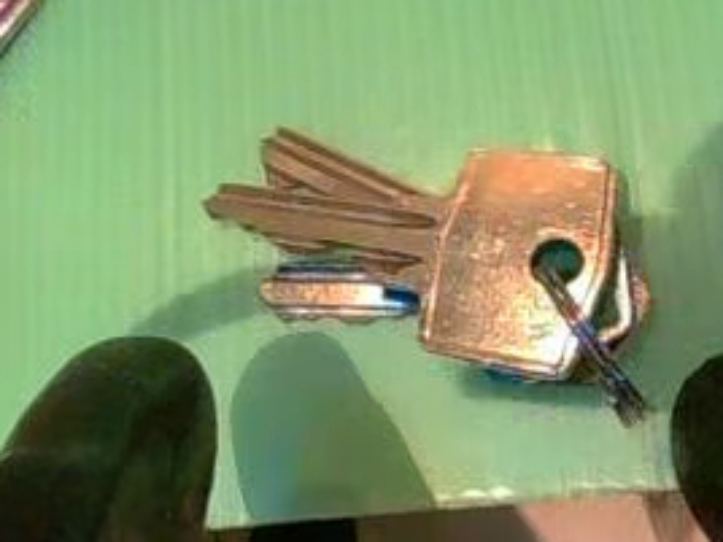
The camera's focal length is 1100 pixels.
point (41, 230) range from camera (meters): 0.147
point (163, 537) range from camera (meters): 0.082
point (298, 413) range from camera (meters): 0.131
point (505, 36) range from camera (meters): 0.136
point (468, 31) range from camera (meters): 0.137
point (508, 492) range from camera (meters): 0.122
